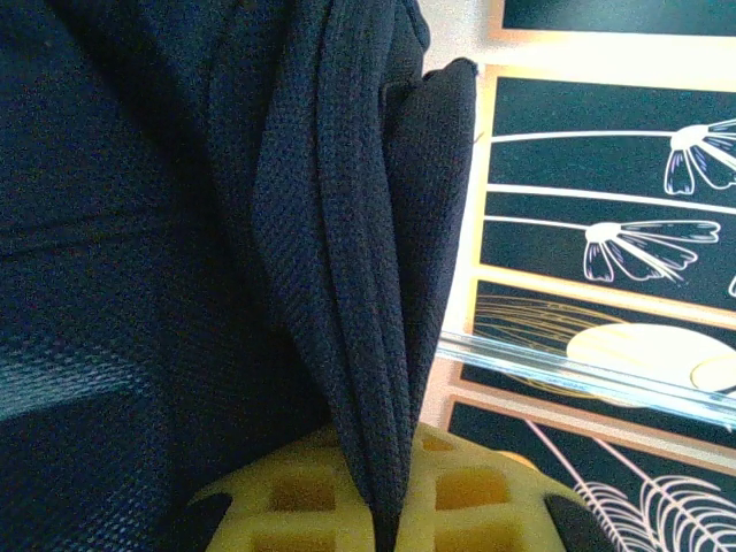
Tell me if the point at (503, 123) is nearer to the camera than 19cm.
Nope
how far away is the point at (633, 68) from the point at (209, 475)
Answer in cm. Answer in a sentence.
The Euclidean distance from the point at (209, 475) to the point at (633, 68) measures 41.1cm.
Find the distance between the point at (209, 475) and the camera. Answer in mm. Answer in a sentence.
The camera is separated from the point at (209, 475) by 80mm.
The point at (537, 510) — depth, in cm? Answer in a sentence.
The camera is separated from the point at (537, 510) by 6.0cm.
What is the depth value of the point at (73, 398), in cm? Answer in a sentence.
The estimated depth of the point at (73, 398) from the camera is 6.3cm.
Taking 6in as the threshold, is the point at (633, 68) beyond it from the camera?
Yep
